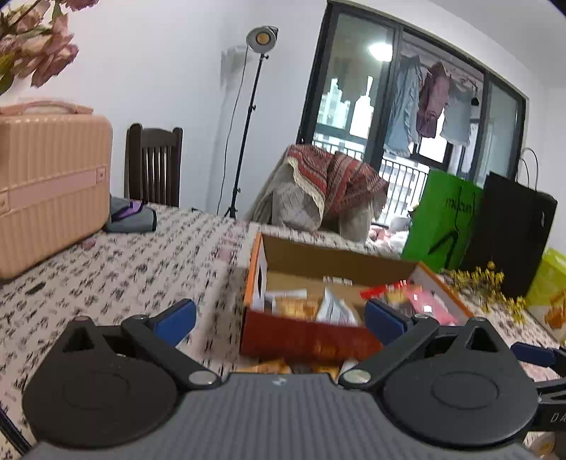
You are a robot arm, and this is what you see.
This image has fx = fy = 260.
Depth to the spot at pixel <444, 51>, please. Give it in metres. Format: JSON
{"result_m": 1.70}
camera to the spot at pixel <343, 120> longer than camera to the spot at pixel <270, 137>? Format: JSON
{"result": true}
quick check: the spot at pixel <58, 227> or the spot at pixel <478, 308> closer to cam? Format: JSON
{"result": "spot at pixel <58, 227>"}
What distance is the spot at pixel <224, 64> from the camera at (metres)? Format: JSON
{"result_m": 1.52}
